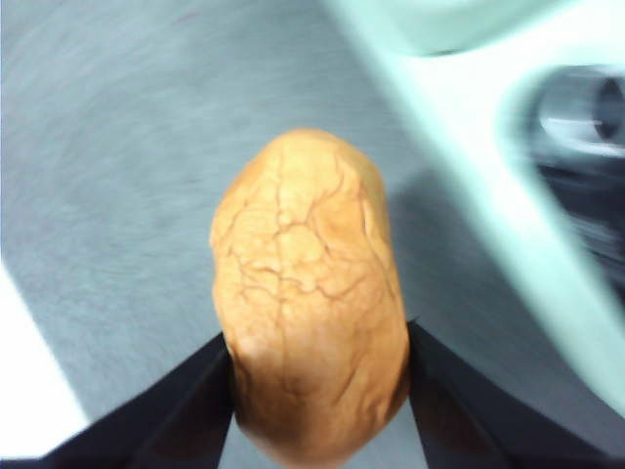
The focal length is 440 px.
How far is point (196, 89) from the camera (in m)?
0.236
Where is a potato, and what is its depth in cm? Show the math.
Location: (308, 348)
Edges: (217, 315), (398, 284)
Apparent size = √((398 − 217)² + (315 − 284)²) = 184 px
True size ≈ 4.4 cm
Distance from the camera = focal length × true size ÷ apparent size = 440 × 4.4 ÷ 184 = 10.5 cm
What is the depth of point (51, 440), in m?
0.221
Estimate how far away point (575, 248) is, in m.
0.159
